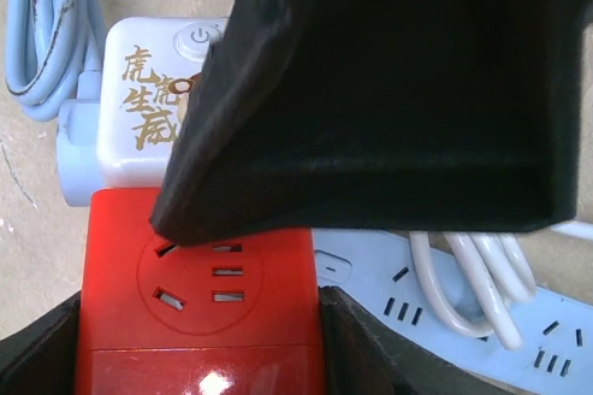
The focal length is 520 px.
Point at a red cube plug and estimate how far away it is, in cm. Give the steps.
Location: (200, 328)
Edge pixels: (79, 312), (318, 312)
Span in pixels = 318 - 79 = 239 px
True span: about 5.7 cm
Distance from the camera = focal length * true span / span in pixels = 520 * 5.7 / 239 = 12.4 cm
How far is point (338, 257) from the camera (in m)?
0.209
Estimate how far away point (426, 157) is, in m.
0.074
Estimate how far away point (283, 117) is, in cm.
7.4
